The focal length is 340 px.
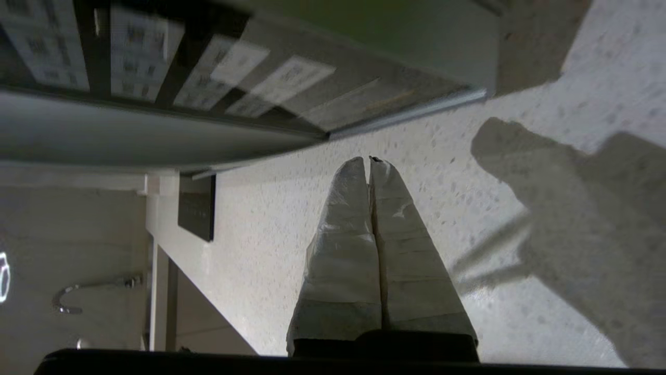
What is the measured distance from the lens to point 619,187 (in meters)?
0.115

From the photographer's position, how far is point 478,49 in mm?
111

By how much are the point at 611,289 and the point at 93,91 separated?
0.656 ft

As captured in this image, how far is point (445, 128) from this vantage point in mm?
175

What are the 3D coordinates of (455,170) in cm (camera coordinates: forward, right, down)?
(16.9, 6.2, -1.0)

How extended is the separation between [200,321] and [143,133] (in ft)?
4.100

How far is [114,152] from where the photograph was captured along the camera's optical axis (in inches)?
5.68

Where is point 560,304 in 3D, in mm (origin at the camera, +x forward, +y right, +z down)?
(130, 89, 45)

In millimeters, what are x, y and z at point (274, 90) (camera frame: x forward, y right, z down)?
(123, -22, -36)

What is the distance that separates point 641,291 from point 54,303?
58.45 inches

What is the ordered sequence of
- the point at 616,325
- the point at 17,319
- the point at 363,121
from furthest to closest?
the point at 17,319
the point at 363,121
the point at 616,325

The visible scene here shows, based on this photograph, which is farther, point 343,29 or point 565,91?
point 565,91

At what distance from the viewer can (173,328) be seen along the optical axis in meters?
1.174

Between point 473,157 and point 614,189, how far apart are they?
0.188ft

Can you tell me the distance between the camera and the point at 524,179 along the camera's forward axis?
5.59 inches

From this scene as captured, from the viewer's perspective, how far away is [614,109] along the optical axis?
0.382ft

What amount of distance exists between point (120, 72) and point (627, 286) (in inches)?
7.18

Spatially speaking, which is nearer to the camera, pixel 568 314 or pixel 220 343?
pixel 568 314

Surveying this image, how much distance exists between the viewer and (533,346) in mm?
138

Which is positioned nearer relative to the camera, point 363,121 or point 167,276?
point 363,121

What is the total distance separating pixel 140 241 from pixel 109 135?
1.283 metres

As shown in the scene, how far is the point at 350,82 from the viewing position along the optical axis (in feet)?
0.375

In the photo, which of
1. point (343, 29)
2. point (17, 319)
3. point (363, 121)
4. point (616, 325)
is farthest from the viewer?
point (17, 319)
